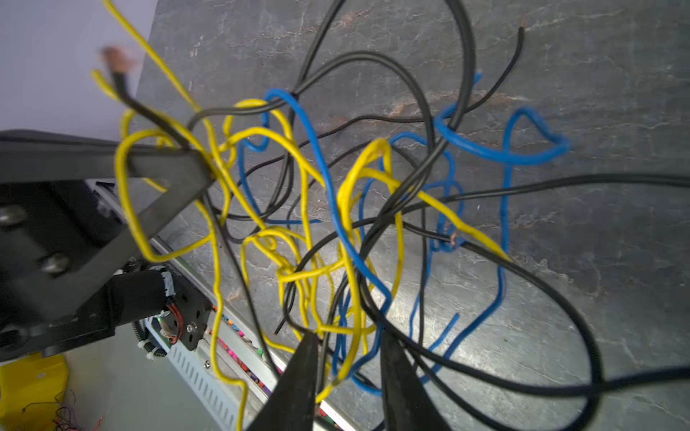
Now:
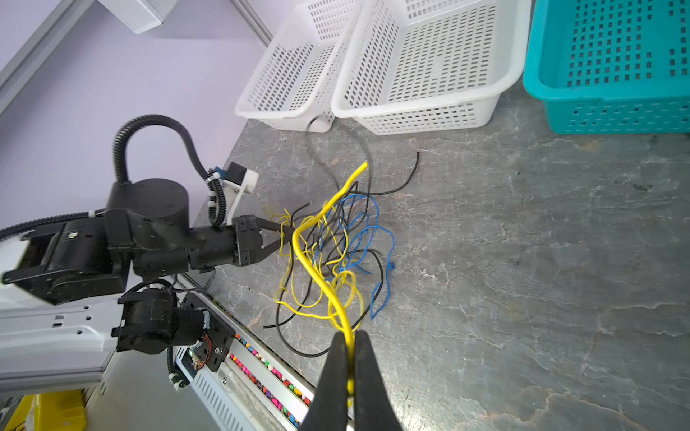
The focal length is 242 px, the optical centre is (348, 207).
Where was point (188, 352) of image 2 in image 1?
[156, 319]
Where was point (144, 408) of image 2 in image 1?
[122, 370]
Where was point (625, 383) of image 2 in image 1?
out of view
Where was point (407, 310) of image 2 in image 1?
[498, 326]
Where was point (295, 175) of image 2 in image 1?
[270, 53]
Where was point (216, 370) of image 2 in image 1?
[194, 348]
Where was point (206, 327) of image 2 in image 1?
[170, 293]
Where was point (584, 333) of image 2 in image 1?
out of view
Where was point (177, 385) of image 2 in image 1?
[151, 354]
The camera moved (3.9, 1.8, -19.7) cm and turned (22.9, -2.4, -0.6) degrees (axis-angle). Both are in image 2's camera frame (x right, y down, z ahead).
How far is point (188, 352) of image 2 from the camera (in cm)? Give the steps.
Same point in image 1: (156, 319)
Lens distortion: small, but non-square pixels can throw off triangulation
Estimated depth ≈ 49.9 cm
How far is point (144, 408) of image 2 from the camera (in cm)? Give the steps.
Same point in image 1: (122, 370)
Lens distortion: small, but non-square pixels can throw off triangulation
Estimated depth ≈ 49.7 cm
